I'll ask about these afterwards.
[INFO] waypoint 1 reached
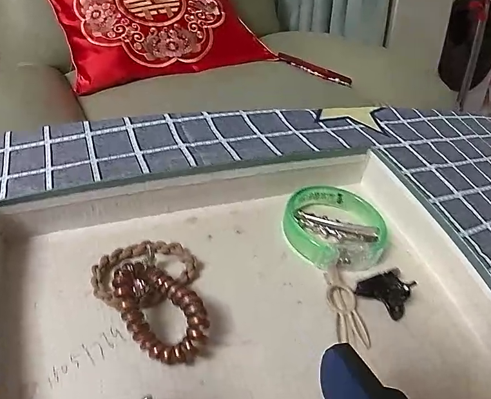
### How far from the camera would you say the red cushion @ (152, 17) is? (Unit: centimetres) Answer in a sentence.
Relative to the camera, the red cushion @ (152, 17) sits at a depth of 72.0 cm.

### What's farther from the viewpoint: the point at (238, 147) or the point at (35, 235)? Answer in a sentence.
Seen from the camera, of the point at (238, 147) and the point at (35, 235) the further one is the point at (238, 147).

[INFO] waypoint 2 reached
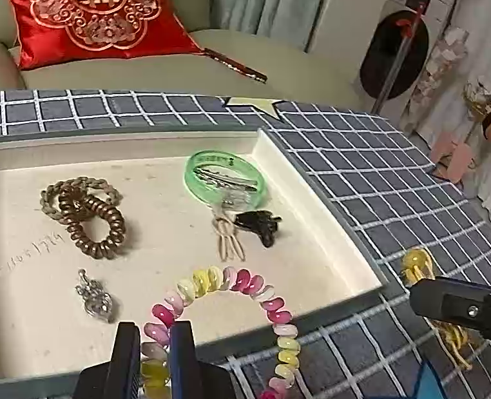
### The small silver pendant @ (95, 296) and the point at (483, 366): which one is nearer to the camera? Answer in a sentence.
Measured from the camera, the closer of the small silver pendant @ (95, 296) and the point at (483, 366) is the small silver pendant @ (95, 296).

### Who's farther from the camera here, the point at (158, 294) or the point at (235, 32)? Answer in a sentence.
Of the point at (158, 294) and the point at (235, 32), the one sitting further away is the point at (235, 32).

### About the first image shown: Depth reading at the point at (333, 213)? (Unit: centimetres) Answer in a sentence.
The picture puts the point at (333, 213) at a depth of 29.2 cm.

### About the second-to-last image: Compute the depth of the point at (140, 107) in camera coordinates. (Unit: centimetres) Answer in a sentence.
From where the picture was taken, the point at (140, 107) is about 62.5 cm away.

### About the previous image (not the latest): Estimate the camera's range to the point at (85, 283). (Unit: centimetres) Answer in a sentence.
Along the camera's viewing axis, the point at (85, 283) is 21.2 cm out.

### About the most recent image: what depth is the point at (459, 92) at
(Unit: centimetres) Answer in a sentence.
Seen from the camera, the point at (459, 92) lies at a depth of 199.3 cm.

